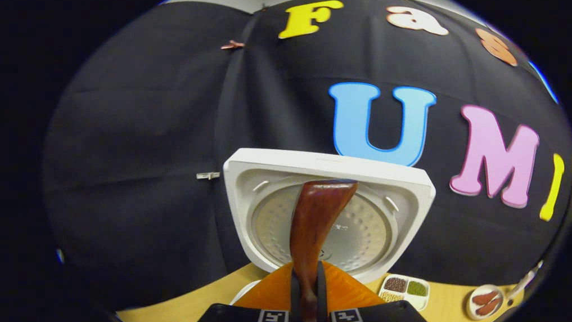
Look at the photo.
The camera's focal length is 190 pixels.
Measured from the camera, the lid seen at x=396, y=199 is 15.8 centimetres away.
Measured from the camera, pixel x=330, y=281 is 8.6 centimetres away.
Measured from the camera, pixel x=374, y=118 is 49.2 centimetres away.
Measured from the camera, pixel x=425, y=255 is 39.6 centimetres away.
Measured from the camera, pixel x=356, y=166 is 16.9 centimetres away.
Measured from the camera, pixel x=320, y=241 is 8.3 centimetres away.
